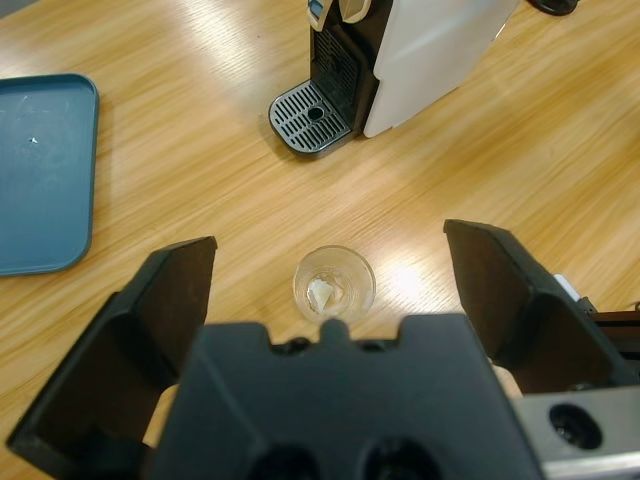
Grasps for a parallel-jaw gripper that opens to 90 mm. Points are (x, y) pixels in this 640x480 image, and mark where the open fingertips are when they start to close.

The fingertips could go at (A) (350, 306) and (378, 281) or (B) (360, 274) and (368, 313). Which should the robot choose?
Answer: A

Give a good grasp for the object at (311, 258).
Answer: [[341, 284], [360, 237]]

